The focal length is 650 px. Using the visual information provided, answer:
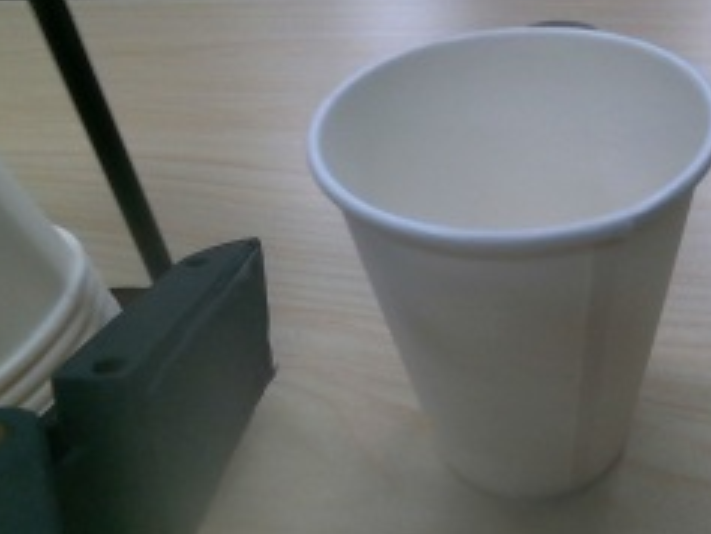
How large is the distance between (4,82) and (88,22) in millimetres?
98

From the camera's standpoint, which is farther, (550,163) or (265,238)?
(265,238)

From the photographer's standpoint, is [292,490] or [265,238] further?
[265,238]

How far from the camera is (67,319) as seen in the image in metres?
0.15

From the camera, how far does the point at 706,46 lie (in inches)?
12.14

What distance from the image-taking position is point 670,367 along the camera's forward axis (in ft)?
0.56

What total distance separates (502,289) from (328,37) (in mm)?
341

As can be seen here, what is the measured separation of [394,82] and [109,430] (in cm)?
9.3

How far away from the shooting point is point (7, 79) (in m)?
0.44

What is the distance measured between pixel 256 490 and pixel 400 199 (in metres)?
0.09

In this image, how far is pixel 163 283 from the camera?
0.09 meters

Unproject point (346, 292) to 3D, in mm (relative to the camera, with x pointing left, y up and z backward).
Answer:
(2, -8, -224)

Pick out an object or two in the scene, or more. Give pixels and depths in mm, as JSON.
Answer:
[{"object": "single white paper cup", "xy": [523, 247], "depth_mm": 91}]

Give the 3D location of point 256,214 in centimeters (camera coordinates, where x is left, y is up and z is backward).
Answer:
(3.9, 2.1, -27.1)

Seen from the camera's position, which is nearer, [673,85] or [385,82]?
[673,85]

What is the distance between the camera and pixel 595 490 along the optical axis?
5.90 inches

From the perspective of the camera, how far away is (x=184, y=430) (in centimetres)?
7.8

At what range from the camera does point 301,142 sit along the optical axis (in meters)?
0.31
